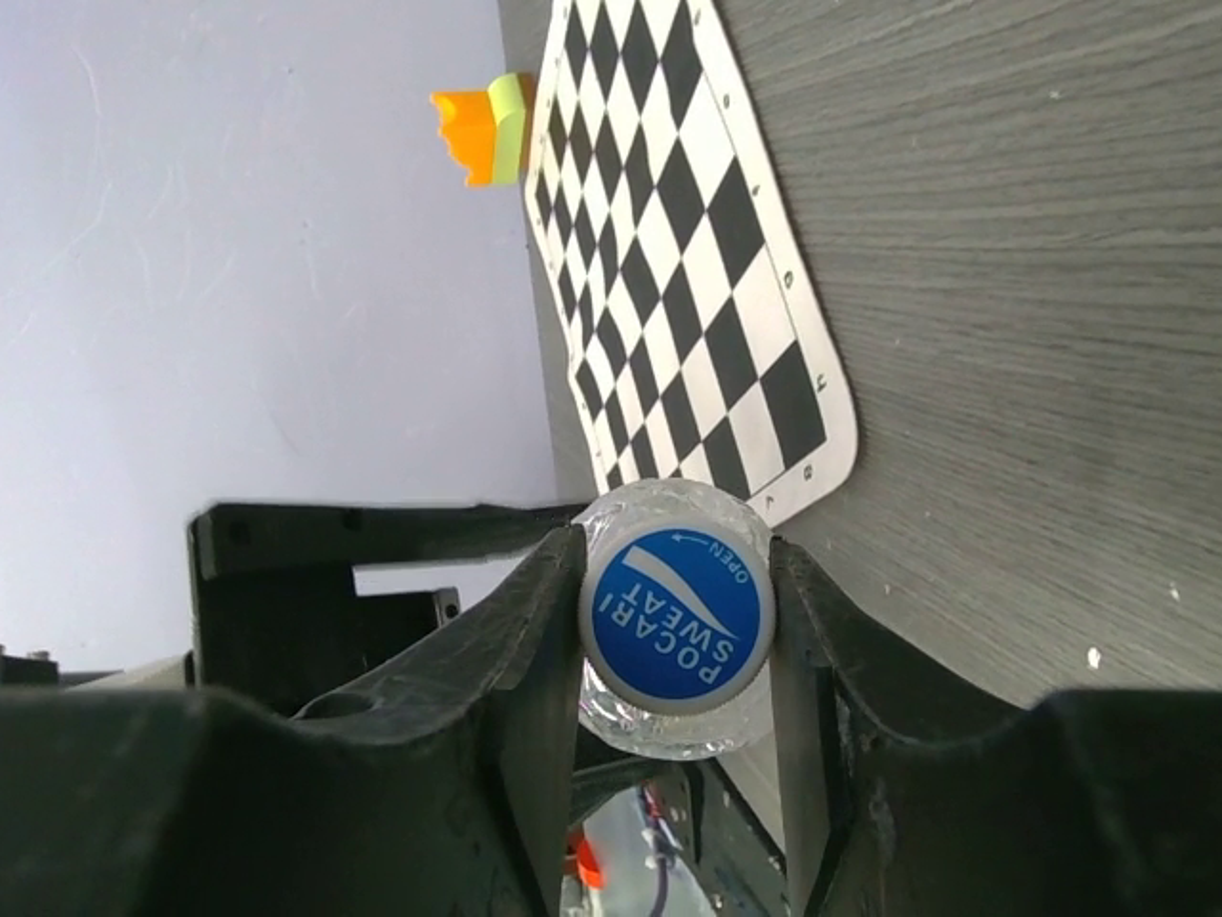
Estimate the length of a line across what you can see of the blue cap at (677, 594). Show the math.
Physical size ≈ 2.8 cm
Edges: (677, 526), (677, 713)
Size in pixels = 713 − 526 = 187 px
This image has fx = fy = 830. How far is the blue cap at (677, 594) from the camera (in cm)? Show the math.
Distance from the camera = focal length × physical size ÷ size in pixels = 830 × 2.8 ÷ 187 = 12.4 cm
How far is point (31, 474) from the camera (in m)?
0.656
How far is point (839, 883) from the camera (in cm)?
7.6
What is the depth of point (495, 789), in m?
0.077
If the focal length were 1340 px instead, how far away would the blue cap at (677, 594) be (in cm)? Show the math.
Distance from the camera = focal length × physical size ÷ size in pixels = 1340 × 2.8 ÷ 187 = 20.1 cm
